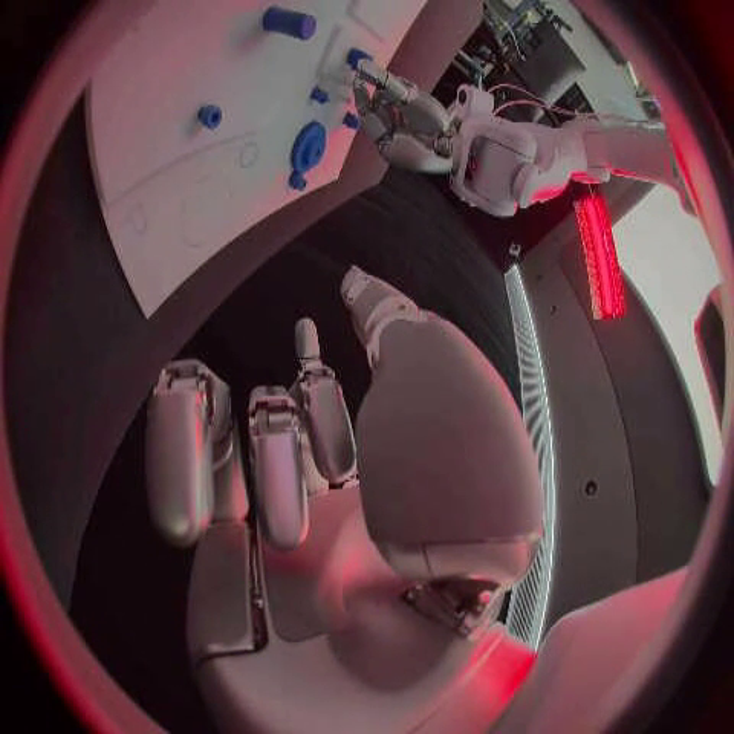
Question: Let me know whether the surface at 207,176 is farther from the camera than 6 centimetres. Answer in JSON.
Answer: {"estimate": true}

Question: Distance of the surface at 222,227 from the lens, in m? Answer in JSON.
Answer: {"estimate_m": 0.181}

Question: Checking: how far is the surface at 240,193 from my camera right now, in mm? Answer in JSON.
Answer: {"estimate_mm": 174}

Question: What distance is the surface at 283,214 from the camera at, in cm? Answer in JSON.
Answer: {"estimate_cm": 29.8}

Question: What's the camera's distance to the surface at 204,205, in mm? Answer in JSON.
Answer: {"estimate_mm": 139}

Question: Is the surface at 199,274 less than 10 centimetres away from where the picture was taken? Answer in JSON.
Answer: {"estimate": false}

